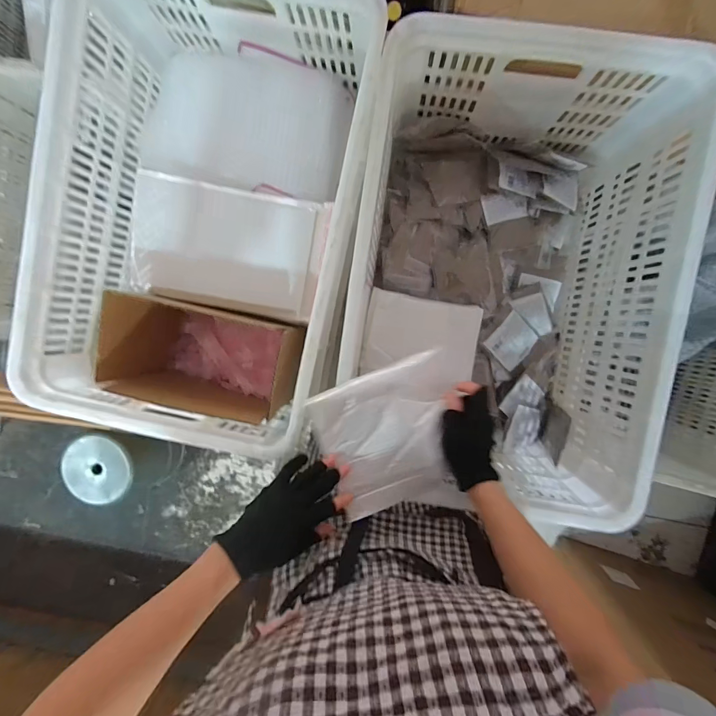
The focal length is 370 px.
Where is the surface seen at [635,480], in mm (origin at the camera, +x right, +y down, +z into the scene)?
(362, 158, 482)

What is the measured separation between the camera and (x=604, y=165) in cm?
64.0

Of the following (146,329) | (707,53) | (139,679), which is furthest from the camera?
(146,329)

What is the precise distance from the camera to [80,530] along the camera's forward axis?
4.436 ft

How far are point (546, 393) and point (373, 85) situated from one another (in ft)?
1.995

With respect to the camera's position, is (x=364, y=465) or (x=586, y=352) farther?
(x=586, y=352)

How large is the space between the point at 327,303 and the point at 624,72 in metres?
0.477

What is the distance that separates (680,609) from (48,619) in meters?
2.021

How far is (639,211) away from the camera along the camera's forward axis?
21.64 inches

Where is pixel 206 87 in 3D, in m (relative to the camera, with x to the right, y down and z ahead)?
(-0.237, -0.425, 0.576)

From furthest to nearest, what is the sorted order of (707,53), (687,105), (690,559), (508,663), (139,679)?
(690,559)
(687,105)
(707,53)
(139,679)
(508,663)

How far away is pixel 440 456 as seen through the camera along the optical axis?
0.487 meters

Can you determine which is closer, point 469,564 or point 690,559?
point 469,564

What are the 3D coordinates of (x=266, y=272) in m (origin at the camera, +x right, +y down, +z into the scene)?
(-0.154, -0.145, 0.627)

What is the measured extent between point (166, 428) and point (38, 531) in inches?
49.90

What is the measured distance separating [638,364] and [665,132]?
1.053 ft

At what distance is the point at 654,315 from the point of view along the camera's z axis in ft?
1.589

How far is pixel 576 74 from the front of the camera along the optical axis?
47.9 centimetres

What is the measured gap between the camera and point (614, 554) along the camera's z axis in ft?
3.988

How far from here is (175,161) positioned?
597 millimetres

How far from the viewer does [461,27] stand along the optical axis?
0.436m

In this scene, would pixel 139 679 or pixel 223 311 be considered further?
pixel 223 311

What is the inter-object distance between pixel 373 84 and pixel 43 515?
5.568 feet
